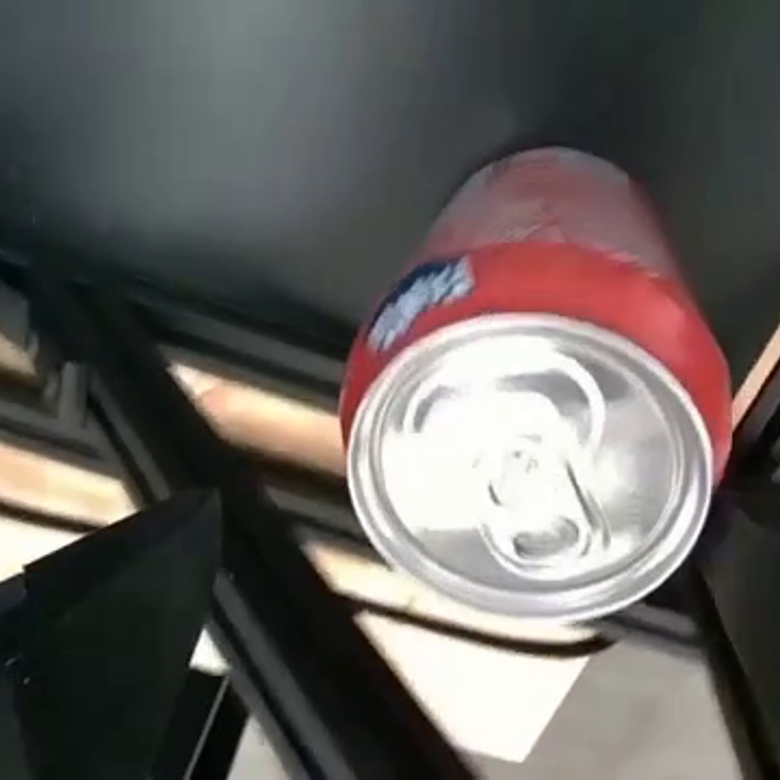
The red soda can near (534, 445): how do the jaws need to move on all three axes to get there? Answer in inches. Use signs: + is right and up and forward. 0.4, 0.6, -0.3
